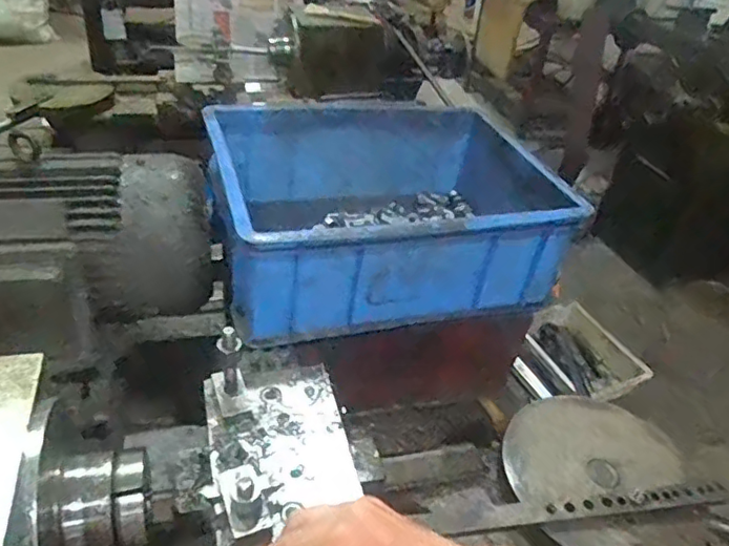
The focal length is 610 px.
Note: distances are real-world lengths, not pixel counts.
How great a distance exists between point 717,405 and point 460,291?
1.74 meters

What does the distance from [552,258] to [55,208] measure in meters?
0.55

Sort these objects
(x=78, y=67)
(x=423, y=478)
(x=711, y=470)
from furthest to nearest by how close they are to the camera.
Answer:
(x=78, y=67)
(x=711, y=470)
(x=423, y=478)

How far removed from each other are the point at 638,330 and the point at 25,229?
2.14 metres

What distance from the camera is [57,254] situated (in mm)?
594

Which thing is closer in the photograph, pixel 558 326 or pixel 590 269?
pixel 558 326

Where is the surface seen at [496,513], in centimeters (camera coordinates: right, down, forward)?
(11.6, 21.2, 53.8)

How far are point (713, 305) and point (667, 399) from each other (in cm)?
52.1

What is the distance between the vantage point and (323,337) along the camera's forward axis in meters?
0.67

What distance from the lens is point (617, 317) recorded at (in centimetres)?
228.8

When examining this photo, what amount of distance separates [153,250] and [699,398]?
1.96 m

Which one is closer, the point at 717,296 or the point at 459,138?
the point at 459,138

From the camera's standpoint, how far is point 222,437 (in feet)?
1.69

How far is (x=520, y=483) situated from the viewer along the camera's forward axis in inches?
22.57

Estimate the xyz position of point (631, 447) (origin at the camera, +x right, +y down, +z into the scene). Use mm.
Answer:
(271, 177, 621)

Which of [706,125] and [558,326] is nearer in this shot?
[558,326]

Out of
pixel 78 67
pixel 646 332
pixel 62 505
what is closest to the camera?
pixel 62 505

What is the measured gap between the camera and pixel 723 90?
7.134 ft

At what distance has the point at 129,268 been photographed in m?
0.66

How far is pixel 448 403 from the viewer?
0.83 m

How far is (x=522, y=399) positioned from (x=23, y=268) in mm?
664

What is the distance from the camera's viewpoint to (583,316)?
95.4 cm

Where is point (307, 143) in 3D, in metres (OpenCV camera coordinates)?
(-0.081, -0.183, 0.866)
